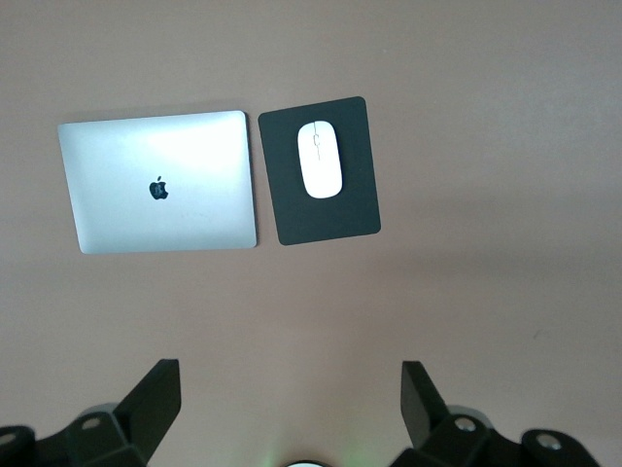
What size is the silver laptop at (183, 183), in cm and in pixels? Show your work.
Real size ≈ 30.4 cm
Endpoints: (69, 192), (251, 178)
Size in the image = √((251 - 69)² + (192 - 178)²) = 183 px
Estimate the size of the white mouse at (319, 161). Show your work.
Real size ≈ 11.4 cm
Endpoints: (313, 121), (325, 197)
Size in the image = √((325 - 313)² + (197 - 121)²) = 77 px
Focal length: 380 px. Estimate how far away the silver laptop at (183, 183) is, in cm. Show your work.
Distance = focal length × real size / size in the image = 380 × 30.4 / 183 = 63.1 cm
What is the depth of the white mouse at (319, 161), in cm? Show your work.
Distance = focal length × real size / size in the image = 380 × 11.4 / 77 = 56.3 cm
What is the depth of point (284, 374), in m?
0.657
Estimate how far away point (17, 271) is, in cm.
65.0
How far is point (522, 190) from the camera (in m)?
0.567
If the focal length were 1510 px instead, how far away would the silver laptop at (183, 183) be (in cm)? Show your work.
Distance = focal length × real size / size in the image = 1510 × 30.4 / 183 = 250.8 cm
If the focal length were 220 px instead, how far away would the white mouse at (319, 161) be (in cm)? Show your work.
Distance = focal length × real size / size in the image = 220 × 11.4 / 77 = 32.6 cm
